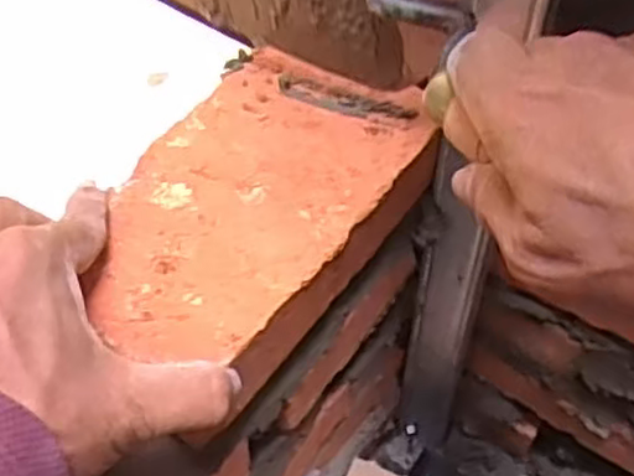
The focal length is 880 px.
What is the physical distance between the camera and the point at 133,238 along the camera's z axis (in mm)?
352

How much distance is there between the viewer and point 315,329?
1.287 ft

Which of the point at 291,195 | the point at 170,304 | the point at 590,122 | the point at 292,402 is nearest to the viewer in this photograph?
the point at 590,122

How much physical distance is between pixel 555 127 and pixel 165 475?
0.692 feet

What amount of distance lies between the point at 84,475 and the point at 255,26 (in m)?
0.211

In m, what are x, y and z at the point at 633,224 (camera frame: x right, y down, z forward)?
(0.079, -0.003, 0.218)

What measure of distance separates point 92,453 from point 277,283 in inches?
4.13

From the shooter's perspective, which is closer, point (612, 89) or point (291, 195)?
point (612, 89)

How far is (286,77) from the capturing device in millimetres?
411

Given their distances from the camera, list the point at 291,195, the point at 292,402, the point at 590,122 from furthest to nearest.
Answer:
1. the point at 292,402
2. the point at 291,195
3. the point at 590,122

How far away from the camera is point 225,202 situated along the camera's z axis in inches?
14.39

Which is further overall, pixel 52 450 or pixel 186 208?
pixel 186 208

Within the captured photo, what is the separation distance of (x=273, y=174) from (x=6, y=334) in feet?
0.479

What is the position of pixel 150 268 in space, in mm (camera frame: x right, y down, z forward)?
(-66, 12, 344)

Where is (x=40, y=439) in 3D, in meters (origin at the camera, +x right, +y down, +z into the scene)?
(-0.078, 0.057, 0.248)

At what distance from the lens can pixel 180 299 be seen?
33.6cm

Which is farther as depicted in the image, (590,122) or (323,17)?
(323,17)

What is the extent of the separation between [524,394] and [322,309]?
0.252m

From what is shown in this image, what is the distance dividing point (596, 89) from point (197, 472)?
22.4 cm

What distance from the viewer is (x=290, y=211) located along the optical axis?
0.364 metres

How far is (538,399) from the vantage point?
577 mm

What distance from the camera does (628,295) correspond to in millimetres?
225

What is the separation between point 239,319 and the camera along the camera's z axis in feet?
1.090
